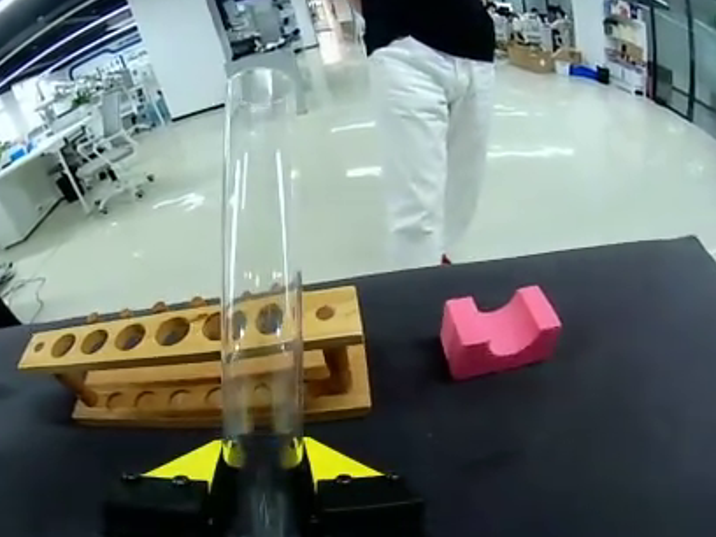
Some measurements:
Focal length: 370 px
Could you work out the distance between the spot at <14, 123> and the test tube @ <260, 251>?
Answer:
Best guess: 291.8 inches.
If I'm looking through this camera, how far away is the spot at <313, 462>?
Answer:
About 3.7 inches.
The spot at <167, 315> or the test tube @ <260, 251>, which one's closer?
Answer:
Closer: the test tube @ <260, 251>
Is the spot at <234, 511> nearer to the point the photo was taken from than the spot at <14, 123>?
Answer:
Yes.
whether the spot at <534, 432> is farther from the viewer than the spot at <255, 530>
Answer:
Yes.
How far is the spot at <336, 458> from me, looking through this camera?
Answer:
It's 3.8 inches away.
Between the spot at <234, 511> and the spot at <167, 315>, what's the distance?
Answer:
About 5.7 inches apart.
